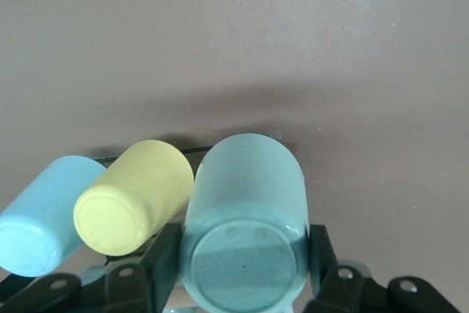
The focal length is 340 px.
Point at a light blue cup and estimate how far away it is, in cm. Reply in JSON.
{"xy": [40, 214], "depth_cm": 25.0}
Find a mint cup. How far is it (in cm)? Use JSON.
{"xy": [243, 226], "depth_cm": 13.5}
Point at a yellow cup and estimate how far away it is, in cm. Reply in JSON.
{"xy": [133, 196], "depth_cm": 23.9}
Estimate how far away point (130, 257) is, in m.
0.263
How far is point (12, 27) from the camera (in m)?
0.369
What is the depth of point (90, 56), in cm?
37.3
